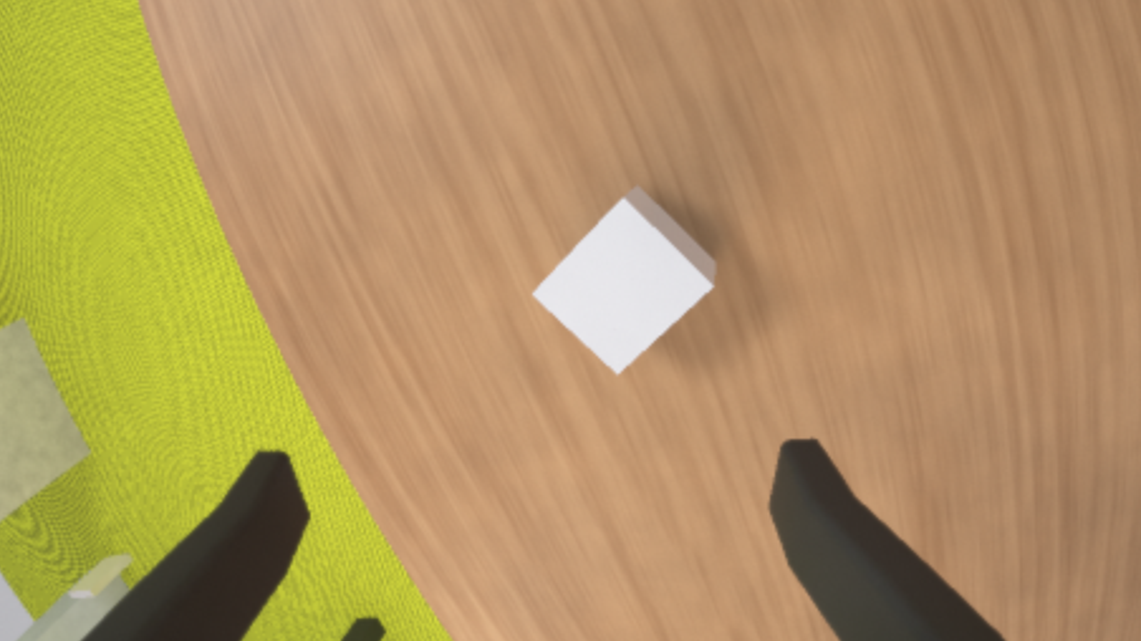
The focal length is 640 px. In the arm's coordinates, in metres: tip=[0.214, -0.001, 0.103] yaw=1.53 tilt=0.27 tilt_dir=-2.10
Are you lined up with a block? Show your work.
Block: at (627, 281)
Where the gripper would land: (626, 301)
Gap right in the image ≈ 0.000 m
Gap up in the image ≈ 0.008 m
Image right, in the arm's axes = (cos(yaw), sin(yaw)) = (cos(1.53), sin(1.53)) = (0.041, 0.999)
Image up, in the arm's axes = (-sin(yaw), cos(yaw)) = (-0.999, 0.041)
Move = gap right × image right + gap up × image up = 0.000 × (0.041, 0.999) + 0.008 × (-0.999, 0.041) = (-0.008, 0.000) m
Target = tip + move = (0.214, -0.001) + (-0.008, 0.000) = (0.206, -0.001) m
Length of the move = √((-0.008)² + 0.000²) = 0.008 m
Lined up (within 0.02 m)? 0.008 < 0.02, so yes
